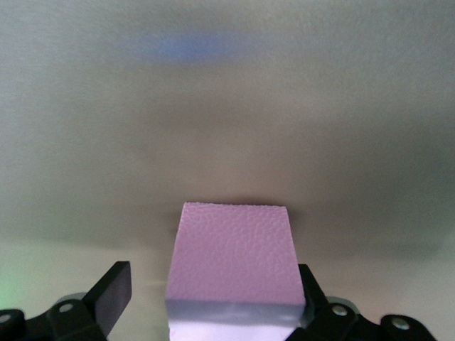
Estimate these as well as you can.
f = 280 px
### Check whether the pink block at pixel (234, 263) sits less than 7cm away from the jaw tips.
Yes.

